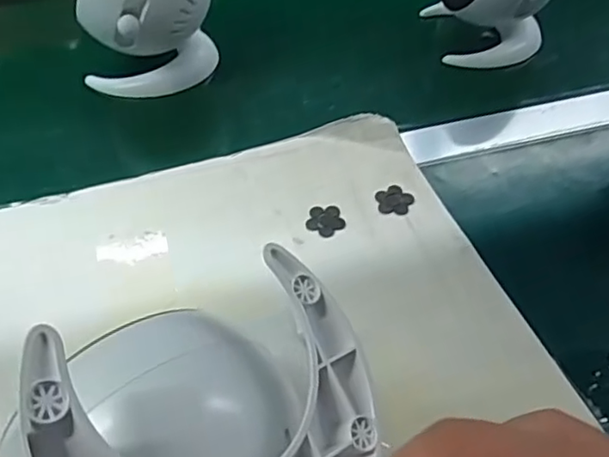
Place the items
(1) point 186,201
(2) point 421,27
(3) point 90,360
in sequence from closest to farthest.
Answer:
1. (3) point 90,360
2. (1) point 186,201
3. (2) point 421,27

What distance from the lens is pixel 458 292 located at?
0.385 m

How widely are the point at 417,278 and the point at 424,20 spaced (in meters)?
0.347

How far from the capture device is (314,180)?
1.465 feet

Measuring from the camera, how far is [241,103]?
2.389 ft

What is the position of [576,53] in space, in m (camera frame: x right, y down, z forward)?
(0.253, -0.163, 0.573)

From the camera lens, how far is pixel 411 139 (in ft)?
2.323

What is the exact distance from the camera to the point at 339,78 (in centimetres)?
69.2

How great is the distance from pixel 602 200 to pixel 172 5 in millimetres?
350

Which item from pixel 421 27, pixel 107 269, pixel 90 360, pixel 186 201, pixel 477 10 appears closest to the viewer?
pixel 90 360

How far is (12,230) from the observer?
1.375ft

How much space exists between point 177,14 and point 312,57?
0.242 meters

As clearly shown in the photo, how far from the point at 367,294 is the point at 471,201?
0.112 m

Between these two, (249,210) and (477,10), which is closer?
(249,210)

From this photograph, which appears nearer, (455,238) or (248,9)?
(455,238)

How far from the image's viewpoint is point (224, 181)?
448mm

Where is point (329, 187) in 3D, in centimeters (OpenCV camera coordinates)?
(1.8, -2.9, 44.3)

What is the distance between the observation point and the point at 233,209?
0.431m

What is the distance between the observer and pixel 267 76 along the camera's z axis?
28.05 inches

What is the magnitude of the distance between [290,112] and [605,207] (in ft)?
1.259

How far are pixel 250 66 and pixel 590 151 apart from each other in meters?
0.392

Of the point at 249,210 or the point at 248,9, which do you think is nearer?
the point at 249,210

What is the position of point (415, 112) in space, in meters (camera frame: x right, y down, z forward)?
(0.118, -0.125, 0.660)
